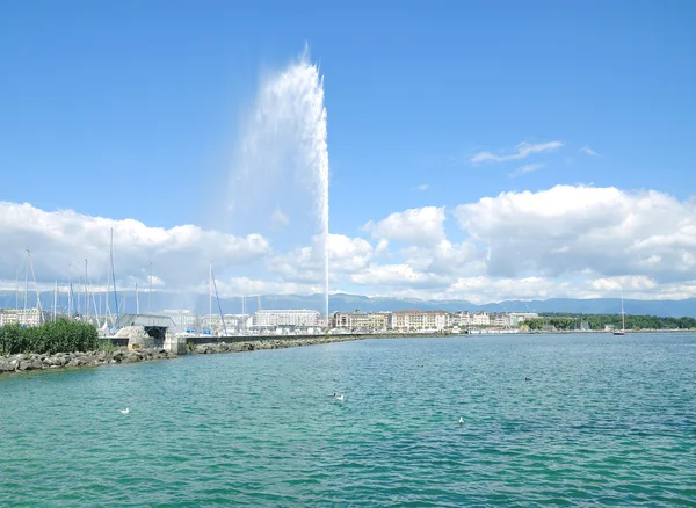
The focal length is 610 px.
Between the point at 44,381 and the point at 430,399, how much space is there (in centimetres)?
3333

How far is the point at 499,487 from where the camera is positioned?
18.4 meters

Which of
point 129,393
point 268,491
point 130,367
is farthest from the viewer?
point 130,367

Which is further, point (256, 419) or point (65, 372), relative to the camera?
point (65, 372)

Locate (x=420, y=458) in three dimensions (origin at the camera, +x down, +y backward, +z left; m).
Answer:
(7.44, -22.02, -2.63)

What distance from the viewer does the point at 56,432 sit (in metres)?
28.2

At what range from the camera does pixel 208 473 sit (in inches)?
799

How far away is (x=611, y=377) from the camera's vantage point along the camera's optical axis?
54.3m

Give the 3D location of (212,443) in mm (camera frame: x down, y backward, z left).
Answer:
(7862, -25125, 5602)

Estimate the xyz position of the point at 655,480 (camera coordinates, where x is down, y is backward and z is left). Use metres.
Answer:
(7.15, -19.11, -9.71)

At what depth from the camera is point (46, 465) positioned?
21766mm

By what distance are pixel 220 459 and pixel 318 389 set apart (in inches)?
955

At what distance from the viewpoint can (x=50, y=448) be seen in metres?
24.7

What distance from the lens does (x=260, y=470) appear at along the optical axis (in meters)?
20.6

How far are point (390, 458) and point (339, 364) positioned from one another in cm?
5529

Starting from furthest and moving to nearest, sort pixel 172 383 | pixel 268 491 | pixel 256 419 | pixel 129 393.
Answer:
pixel 172 383, pixel 129 393, pixel 256 419, pixel 268 491

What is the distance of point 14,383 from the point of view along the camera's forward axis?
4916cm

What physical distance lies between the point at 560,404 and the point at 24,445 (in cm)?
2830

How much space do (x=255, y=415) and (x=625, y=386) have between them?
1148 inches

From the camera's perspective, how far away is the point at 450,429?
90.7 ft

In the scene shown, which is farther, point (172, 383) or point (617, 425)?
point (172, 383)

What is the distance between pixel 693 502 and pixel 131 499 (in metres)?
16.0

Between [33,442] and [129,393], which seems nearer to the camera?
[33,442]
